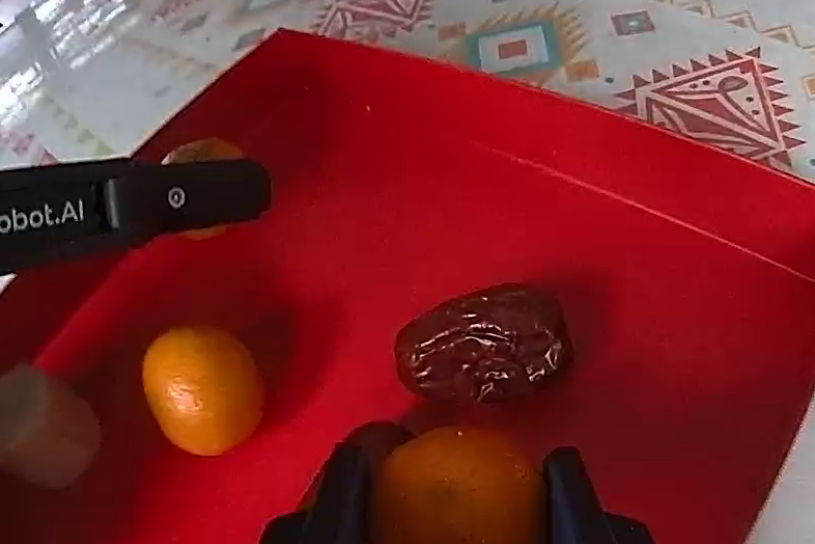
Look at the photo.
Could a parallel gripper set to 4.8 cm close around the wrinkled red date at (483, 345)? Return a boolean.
True
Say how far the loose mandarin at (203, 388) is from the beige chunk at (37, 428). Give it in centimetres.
The segment joining the loose mandarin at (203, 388) and the beige chunk at (37, 428) has a length of 6.2 cm.
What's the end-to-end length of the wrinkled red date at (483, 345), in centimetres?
Along its longest axis, the wrinkled red date at (483, 345) measures 4.3 cm.
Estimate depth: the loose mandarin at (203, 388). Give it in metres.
The camera is separated from the loose mandarin at (203, 388) by 0.152 m.
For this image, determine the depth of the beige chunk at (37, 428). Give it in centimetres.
From where the picture was taken, the beige chunk at (37, 428) is about 15.7 cm away.
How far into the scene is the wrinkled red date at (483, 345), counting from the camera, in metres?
The wrinkled red date at (483, 345) lies at roughly 0.152 m from the camera.
